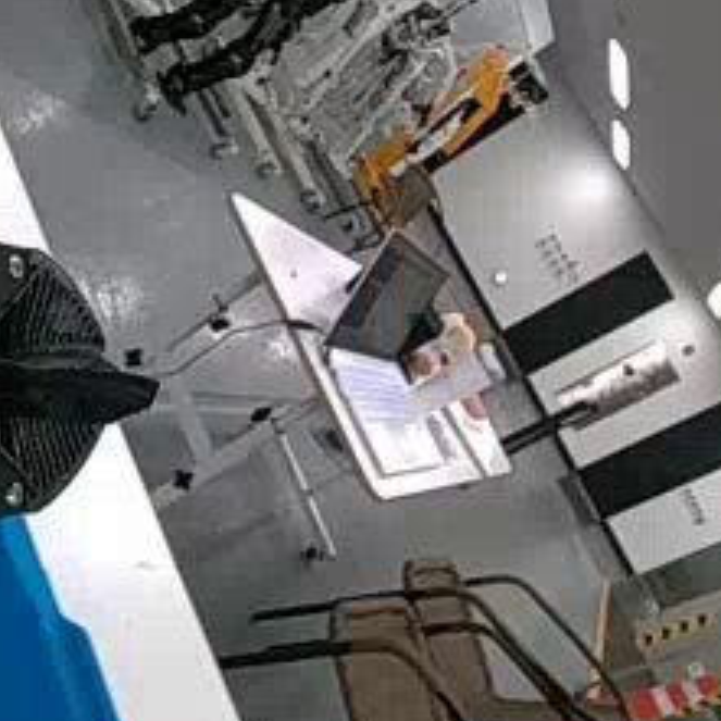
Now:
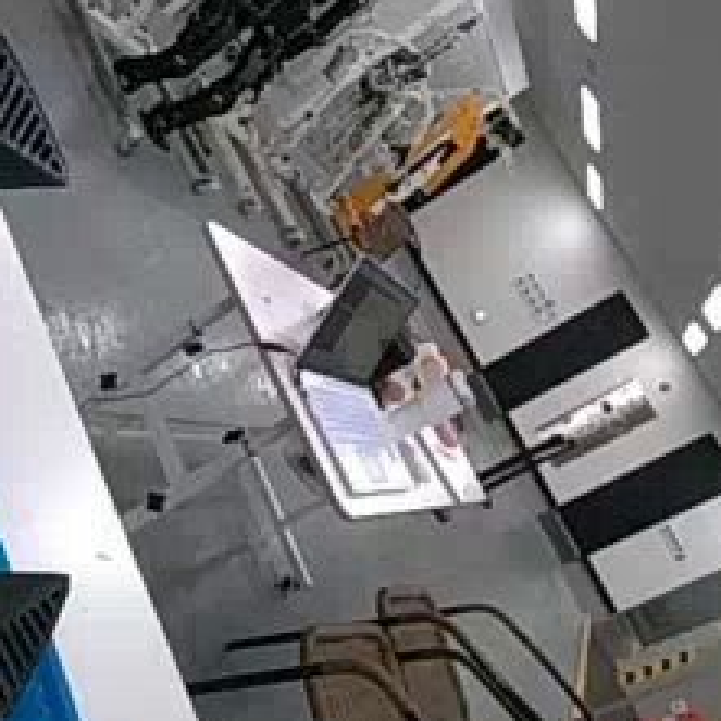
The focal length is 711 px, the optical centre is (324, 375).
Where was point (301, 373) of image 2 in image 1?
[330, 351]
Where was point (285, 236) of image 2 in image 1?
[305, 200]
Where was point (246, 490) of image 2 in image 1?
[271, 464]
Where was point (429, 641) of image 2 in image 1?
[454, 614]
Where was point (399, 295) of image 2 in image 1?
[428, 268]
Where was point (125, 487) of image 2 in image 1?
[152, 463]
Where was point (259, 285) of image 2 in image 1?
[286, 260]
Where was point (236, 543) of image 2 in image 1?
[261, 516]
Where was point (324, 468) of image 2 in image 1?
[354, 447]
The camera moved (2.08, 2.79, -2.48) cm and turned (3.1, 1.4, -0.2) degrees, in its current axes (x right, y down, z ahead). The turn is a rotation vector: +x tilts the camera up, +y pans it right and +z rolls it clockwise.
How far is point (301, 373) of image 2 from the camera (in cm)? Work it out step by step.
In image 1: (330, 351)
Lens distortion: small
Without the rotation = (330, 351) rotated by (-3.1, -1.4, 0.2) degrees = (313, 389)
Parallax in y = 389 - 373 = 16 px
Pixels from centre = 389 - 375 = 14 px
Depth = (focal length * move down - pixels from centre * move ahead) / parallax = (711 * 2.79 - 14 * (-2.48)) / 16 = (1983.69 - (-34.72)) / 16 = 2018.41 / 16 = 126.2 cm
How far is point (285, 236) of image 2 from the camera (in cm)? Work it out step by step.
In image 1: (305, 200)
Lens distortion: small
Without the rotation = (305, 200) rotated by (-3.1, -1.4, 0.2) degrees = (288, 240)
Parallax in y = 240 - 236 = 4 px, too small to triangulate
Depth ~ 467.8 cm
